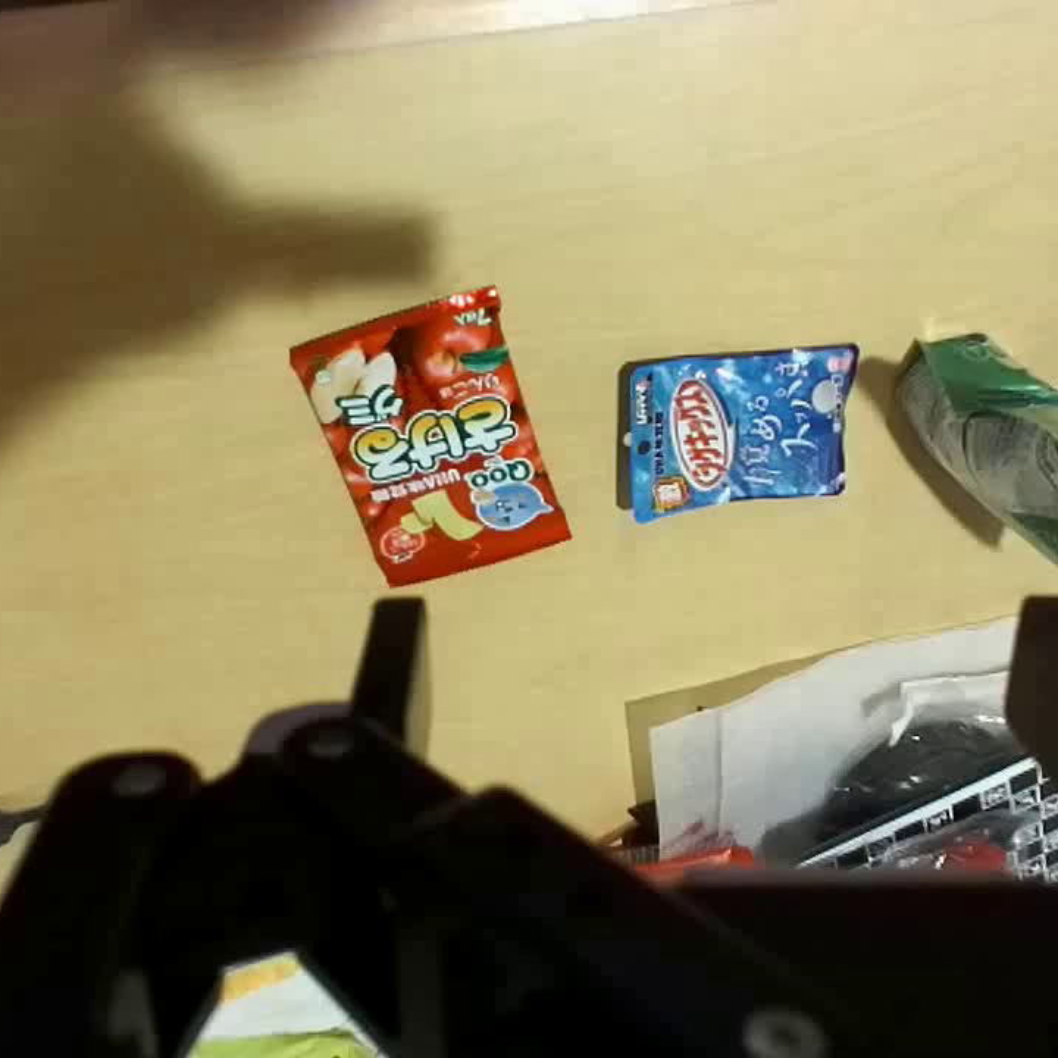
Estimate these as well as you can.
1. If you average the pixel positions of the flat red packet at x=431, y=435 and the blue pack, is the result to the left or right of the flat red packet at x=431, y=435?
right
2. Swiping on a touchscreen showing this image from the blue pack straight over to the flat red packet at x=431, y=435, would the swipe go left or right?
left
